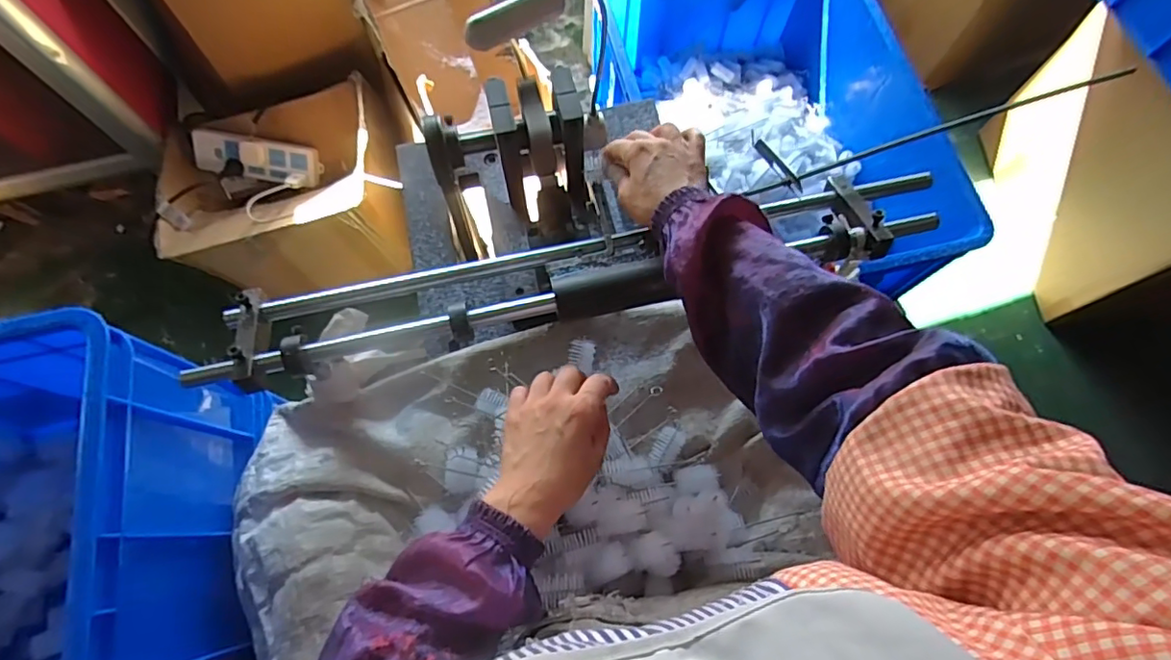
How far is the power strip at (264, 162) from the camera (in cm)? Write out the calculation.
Edges: (193, 147), (322, 171)
True size ≈ 26.1 cm
Apparent size = sqrt((322 - 193)^2 + (171 - 147)^2) = 131 px
Focal length ≈ 570 px
Distance = focal length * true size / apparent size = 570 * 26.1 / 131 = 113.6 cm
